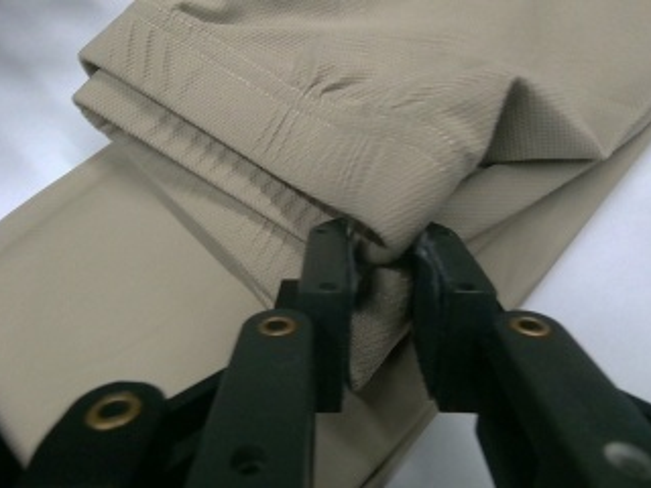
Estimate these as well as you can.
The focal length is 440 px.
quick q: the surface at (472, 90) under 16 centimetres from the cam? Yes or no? Yes
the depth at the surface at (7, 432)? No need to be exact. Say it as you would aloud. Eleven centimetres
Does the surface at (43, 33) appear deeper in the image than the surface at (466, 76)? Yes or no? Yes
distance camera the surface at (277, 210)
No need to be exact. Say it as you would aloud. Twelve centimetres
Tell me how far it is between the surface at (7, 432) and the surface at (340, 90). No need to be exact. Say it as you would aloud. Twelve centimetres
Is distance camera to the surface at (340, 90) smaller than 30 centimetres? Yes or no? Yes
